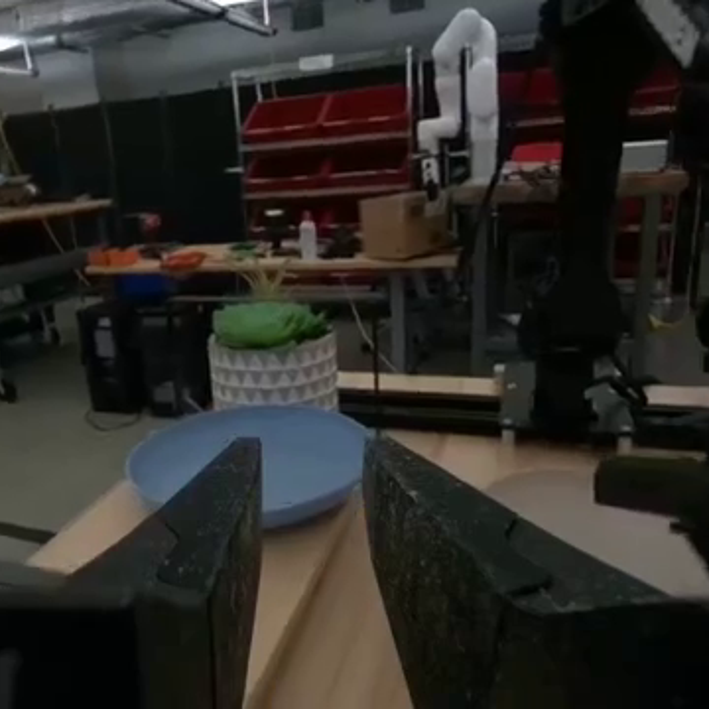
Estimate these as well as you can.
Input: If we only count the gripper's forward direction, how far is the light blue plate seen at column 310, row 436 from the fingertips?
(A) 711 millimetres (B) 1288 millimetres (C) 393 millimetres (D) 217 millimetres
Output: (C)
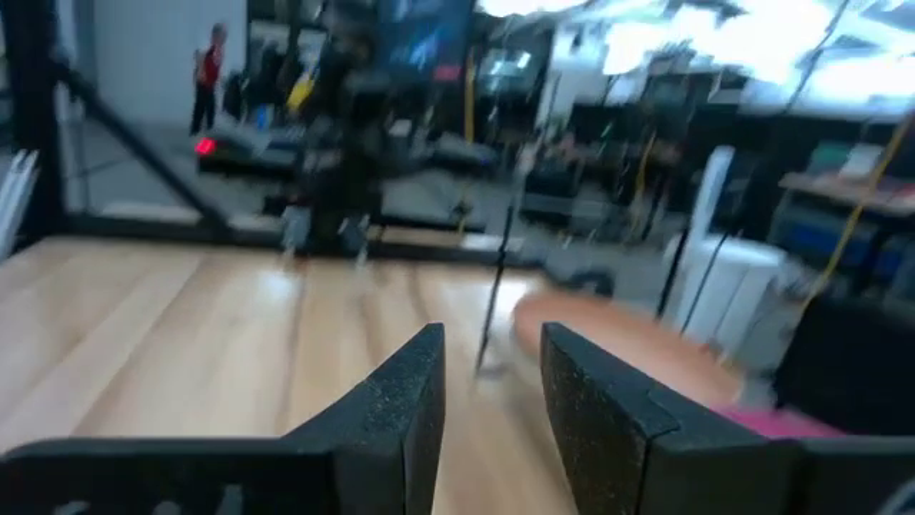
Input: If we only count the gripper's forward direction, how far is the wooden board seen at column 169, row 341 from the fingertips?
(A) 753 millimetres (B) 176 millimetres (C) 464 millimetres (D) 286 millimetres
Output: (D)
